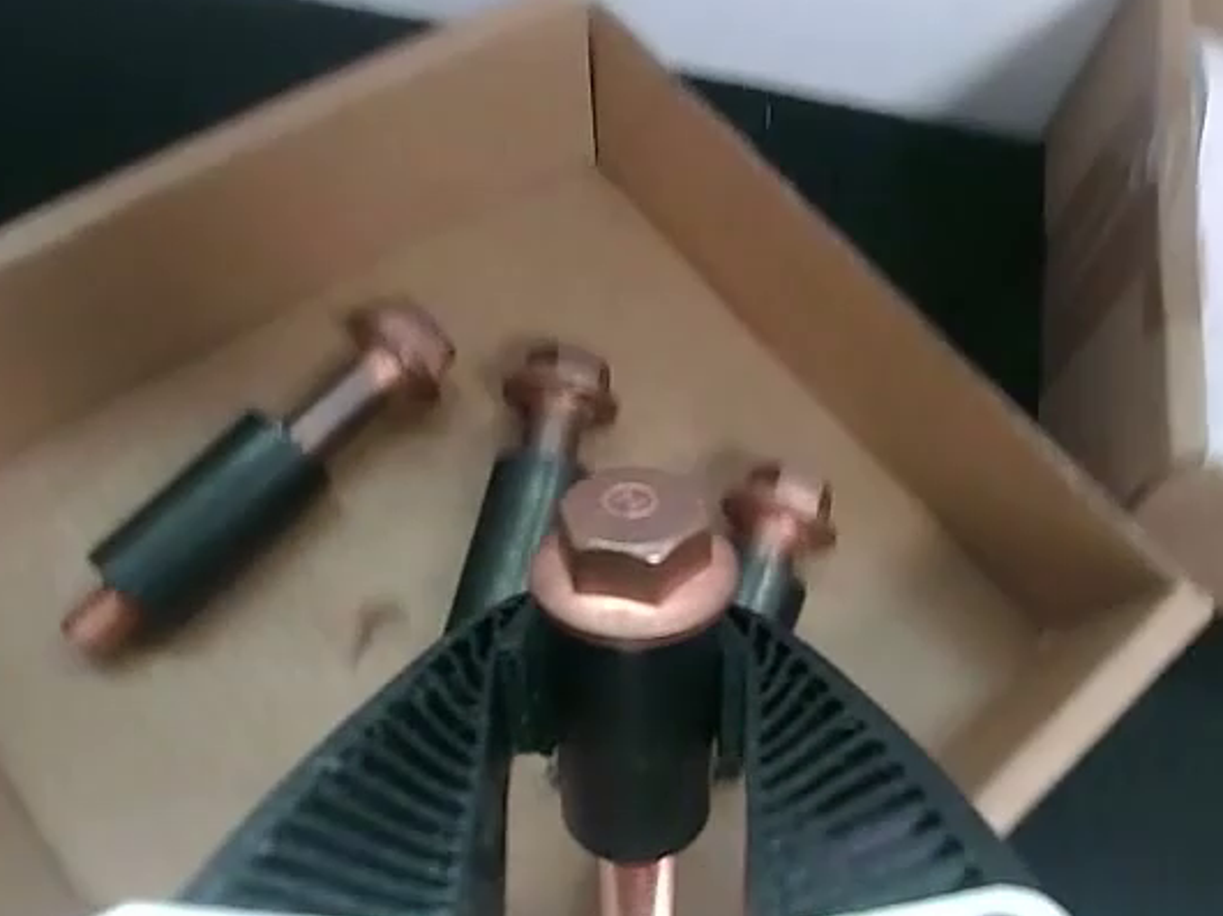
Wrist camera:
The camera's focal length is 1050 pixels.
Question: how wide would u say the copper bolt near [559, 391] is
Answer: 2.0 cm.

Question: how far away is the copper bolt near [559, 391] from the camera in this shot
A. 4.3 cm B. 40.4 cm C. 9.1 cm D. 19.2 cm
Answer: D

